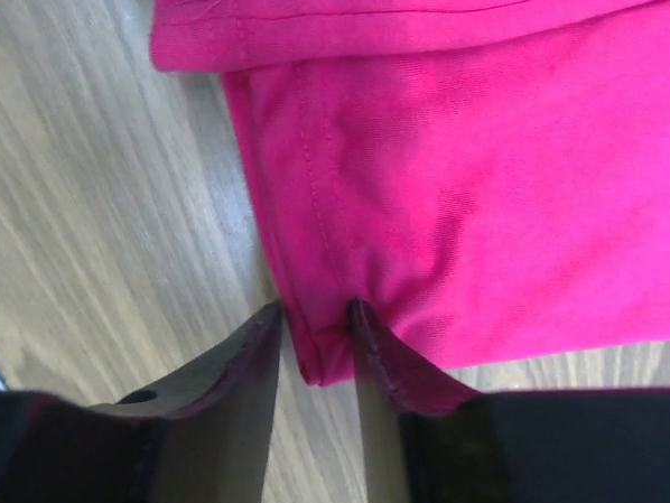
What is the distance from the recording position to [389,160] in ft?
0.40

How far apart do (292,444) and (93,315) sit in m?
0.09

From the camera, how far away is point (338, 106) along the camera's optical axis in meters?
0.12

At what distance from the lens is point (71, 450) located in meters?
0.04

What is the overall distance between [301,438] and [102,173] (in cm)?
11.8

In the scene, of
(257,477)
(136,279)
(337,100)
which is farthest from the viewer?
(136,279)

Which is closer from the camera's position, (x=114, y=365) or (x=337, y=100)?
(x=337, y=100)

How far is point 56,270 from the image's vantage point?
0.475 feet

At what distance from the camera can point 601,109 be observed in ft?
0.39

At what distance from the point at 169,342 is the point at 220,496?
9.3cm

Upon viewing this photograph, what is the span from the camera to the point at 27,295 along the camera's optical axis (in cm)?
14.8

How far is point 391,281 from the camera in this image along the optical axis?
0.14m

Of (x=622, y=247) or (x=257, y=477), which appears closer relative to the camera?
(x=257, y=477)

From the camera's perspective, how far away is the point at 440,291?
137mm

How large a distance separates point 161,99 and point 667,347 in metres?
0.18

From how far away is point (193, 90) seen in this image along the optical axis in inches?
4.89

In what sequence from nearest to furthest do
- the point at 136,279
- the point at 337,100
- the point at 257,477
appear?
1. the point at 257,477
2. the point at 337,100
3. the point at 136,279

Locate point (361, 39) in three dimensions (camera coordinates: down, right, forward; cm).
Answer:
(-5.1, 0.6, 10.7)

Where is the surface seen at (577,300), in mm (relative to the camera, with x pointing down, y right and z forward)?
(16, 77, 141)

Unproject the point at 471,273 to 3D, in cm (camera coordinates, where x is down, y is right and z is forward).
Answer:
(0.7, 4.2, 13.6)

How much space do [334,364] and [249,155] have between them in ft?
0.24

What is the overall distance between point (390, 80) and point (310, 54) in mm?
22

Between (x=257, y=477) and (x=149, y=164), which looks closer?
(x=257, y=477)
